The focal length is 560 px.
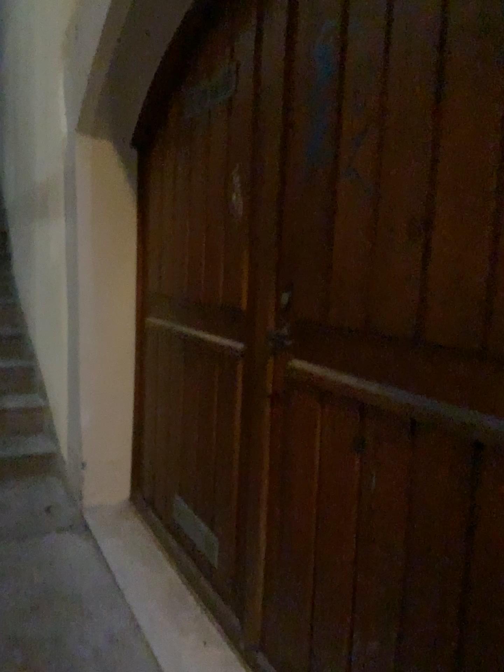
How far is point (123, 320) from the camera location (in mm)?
2570

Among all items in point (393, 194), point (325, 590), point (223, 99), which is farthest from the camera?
point (223, 99)

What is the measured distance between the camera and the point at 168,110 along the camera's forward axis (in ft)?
7.35

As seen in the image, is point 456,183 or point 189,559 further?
point 189,559

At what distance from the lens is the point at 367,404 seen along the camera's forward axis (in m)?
1.20

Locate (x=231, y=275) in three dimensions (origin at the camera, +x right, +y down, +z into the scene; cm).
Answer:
(-6, -17, 179)

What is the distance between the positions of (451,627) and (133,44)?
6.71 ft

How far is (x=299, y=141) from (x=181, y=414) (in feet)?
3.79

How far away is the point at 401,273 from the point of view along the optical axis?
1110 mm

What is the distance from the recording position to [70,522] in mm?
2547

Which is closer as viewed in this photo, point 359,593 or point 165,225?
point 359,593

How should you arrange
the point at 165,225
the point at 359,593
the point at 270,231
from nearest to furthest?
1. the point at 359,593
2. the point at 270,231
3. the point at 165,225

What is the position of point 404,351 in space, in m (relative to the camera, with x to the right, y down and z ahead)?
(0.31, 0.05, 1.12)

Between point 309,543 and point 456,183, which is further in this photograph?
point 309,543

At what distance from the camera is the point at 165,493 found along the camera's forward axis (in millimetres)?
2330

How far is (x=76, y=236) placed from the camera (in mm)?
2566

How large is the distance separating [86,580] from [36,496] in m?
0.83

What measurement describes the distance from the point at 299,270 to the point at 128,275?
4.31 ft

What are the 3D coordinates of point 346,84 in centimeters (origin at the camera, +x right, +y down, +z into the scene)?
(21, -55, 126)

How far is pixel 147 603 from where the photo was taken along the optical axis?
1959mm

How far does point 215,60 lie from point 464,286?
1.29 meters

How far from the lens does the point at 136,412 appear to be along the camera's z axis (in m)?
2.69

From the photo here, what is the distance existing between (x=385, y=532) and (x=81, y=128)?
2005 mm
